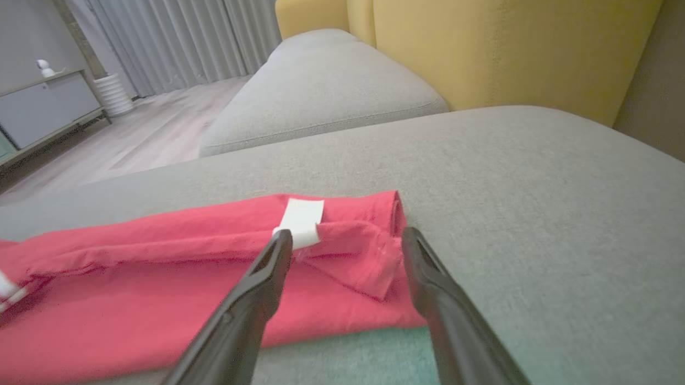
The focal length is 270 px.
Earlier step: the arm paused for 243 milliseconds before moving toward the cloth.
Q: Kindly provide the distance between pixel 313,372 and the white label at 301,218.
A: About 90 mm, straight-line.
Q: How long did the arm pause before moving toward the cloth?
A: 243 milliseconds
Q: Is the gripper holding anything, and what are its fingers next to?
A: The gripper's fingers are apart on either side of a folded corner of red cloth, and it does not appear to have a firm hold on it.
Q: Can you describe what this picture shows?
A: A gripper with two dark fingers is over a folded red cloth with a white tag on a grey cushioned surface, with a yellow piece of furniture, a wood floor and grey curtains behind.
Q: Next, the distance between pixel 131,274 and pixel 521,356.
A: It comes to 242 mm.
